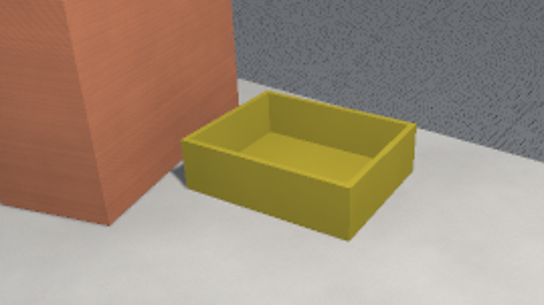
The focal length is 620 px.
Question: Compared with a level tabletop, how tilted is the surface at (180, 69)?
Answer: approximately 90°

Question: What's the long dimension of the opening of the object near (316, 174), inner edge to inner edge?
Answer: approximately 7.6 cm

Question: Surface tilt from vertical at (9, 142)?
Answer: approximately 0°

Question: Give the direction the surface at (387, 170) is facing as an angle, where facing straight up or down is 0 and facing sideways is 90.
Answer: approximately 89°

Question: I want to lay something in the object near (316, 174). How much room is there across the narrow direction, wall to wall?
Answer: approximately 5.9 cm

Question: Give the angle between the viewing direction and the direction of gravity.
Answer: approximately 62°

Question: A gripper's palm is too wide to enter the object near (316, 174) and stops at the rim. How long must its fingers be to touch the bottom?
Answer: approximately 2.2 cm

